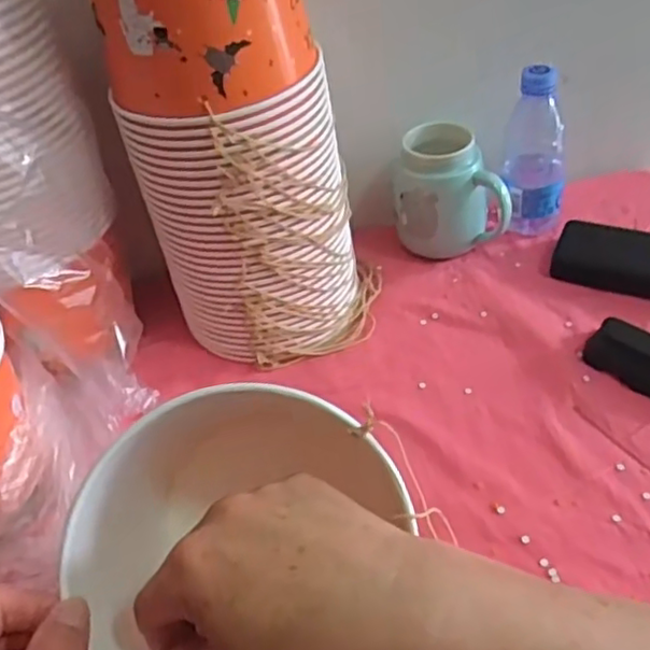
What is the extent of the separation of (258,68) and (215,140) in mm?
56

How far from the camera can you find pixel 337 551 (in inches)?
10.92

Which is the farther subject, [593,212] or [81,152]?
[593,212]

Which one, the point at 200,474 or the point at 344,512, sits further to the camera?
the point at 200,474

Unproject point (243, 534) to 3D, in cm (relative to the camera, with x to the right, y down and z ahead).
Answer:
(-3.3, 8.6, 28.6)

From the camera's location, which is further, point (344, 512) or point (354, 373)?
point (354, 373)

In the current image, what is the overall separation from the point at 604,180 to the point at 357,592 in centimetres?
63.9

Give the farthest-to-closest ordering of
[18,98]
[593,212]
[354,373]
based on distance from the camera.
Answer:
[593,212], [354,373], [18,98]

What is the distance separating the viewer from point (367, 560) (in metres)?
0.275

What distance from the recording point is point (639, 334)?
0.559 m

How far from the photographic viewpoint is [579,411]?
0.535m

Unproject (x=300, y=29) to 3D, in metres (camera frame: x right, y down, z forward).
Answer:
(-0.017, -0.207, 0.489)

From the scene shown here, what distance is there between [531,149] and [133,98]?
37.8 centimetres

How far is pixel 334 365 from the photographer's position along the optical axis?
60.2 centimetres

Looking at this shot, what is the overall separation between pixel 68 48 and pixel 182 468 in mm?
306

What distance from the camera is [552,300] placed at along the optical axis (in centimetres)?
63.1

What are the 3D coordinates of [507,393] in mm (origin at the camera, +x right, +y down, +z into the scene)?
(148, 55, 556)

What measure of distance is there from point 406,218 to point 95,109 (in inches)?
11.61

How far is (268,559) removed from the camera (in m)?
0.277

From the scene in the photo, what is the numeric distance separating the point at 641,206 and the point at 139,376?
21.26 inches

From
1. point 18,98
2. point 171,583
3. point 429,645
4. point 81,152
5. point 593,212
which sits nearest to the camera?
point 429,645

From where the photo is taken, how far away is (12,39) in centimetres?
43.9

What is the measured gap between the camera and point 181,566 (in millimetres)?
284
